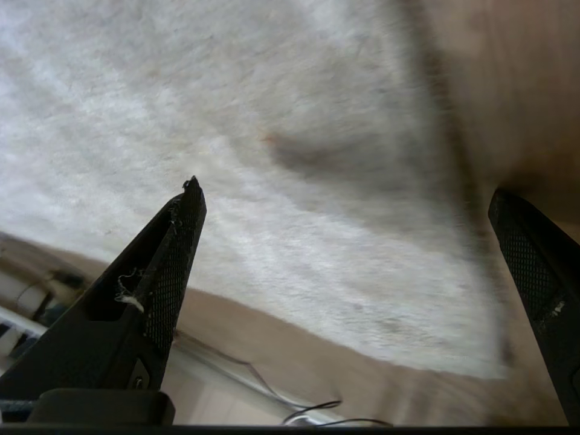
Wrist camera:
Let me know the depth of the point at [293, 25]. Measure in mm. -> 95 millimeters.
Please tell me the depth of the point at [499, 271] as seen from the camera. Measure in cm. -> 15.5 centimeters.
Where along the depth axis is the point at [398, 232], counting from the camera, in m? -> 0.160 meters.
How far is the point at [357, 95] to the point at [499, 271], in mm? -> 99 millimeters.
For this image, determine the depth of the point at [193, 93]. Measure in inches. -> 5.3 inches.
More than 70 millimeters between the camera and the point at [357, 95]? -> Yes.
